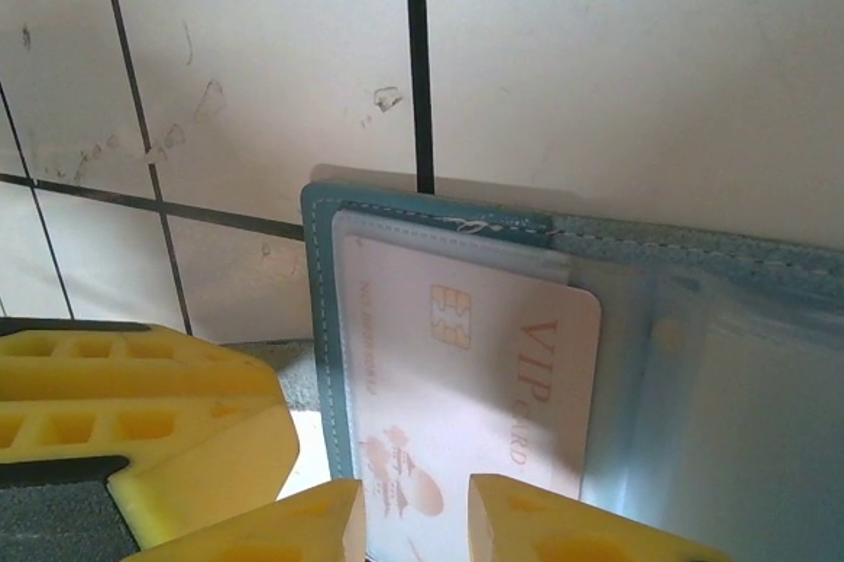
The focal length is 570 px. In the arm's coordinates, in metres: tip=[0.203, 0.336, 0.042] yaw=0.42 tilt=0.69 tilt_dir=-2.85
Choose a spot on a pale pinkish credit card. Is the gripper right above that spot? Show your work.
Pale pinkish credit card: at (469, 358)
Spot straight below the gripper: (497, 434)
Offset right in the image ≈ -0.006 m
Offset up in the image ≈ 0.015 m
Image right, in the arm's axes = (cos(yaw), sin(yaw)) = (cos(0.42), sin(0.42)) = (0.913, 0.408)
Image up, in the arm's axes = (-sin(yaw), cos(yaw)) = (-0.408, 0.913)
Move = offset right × image right + offset up × image up = -0.006 × (0.913, 0.408) + 0.015 × (-0.408, 0.913) = (-0.012, 0.011) m
New position = tip + move = (0.203, 0.336) + (-0.012, 0.011) = (0.191, 0.347) m
Distance to move = √((-0.012)² + 0.011²) = 0.016 m
Lined up (within 0.02 m)? 0.016 < 0.02, so yes
